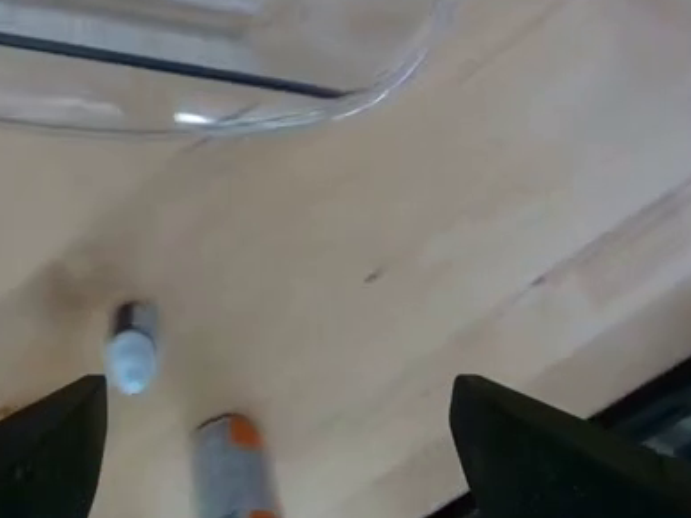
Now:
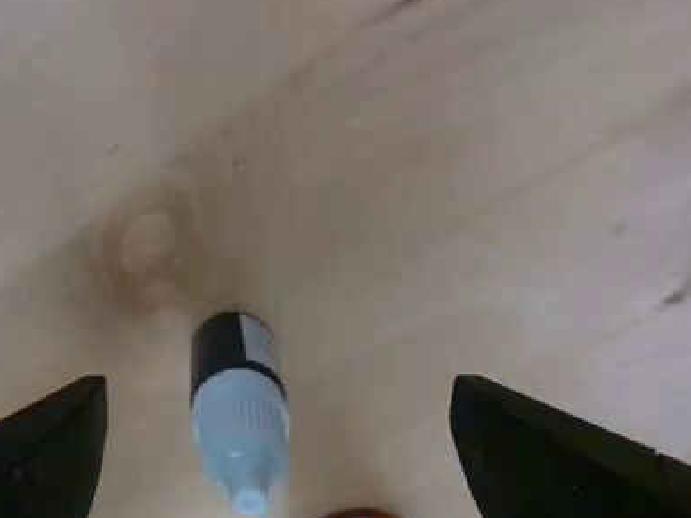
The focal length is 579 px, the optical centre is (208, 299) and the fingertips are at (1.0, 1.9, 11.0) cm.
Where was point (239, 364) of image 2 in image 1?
[130, 328]
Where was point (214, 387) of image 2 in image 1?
[118, 338]
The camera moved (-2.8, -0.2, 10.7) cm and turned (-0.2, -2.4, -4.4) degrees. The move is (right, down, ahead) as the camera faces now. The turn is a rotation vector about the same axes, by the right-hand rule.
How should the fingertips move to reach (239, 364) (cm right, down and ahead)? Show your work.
Same point in image 1: (130, 328)
Lens distortion: small
Corrected for the turn = (130, 328) rotated by (0.2, 2.4, 4.4) degrees = (153, 321)
Disparity in x = 153 - 239 = -86 px
Pixels from centre = 153 - 208 = -55 px
Depth = (focal length * move right - pixels from centre * move ahead) / disparity = (579 * (-2.8) - (-55) * 10.7) / (-86) = (-1621.2 - (-588.5)) / (-86) = -1032.7 / (-86) = 12.0 cm
Right of the camera = (x - centre x) * depth / focal length = (239 - 208) * 12.0 / 579 = 0.6 cm
Down from the camera = (y - centre y) * depth / focal length = (364 - 299) * 12.0 / 579 = 1.3 cm
Offset = (right, down, depth) - fingertips = (0.6, 1.3, 12.0) - (1.0, 1.9, 11.0) = (-0.4, -0.6, 1.0) cm
Would closing now pinch that exact spot? maybe
